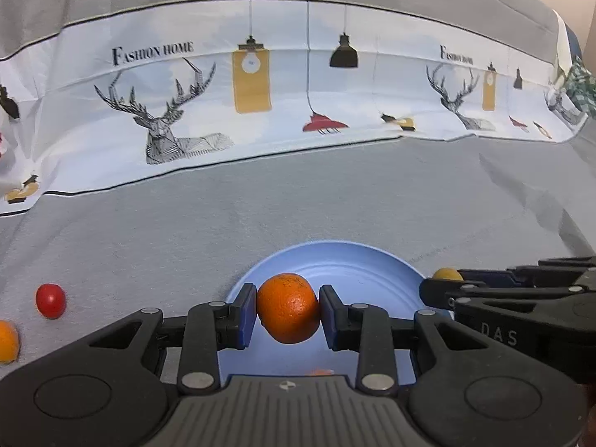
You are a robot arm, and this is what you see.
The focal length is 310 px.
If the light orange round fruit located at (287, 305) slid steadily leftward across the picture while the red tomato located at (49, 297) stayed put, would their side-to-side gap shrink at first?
Yes

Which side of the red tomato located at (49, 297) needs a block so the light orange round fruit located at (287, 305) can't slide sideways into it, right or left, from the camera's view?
Right

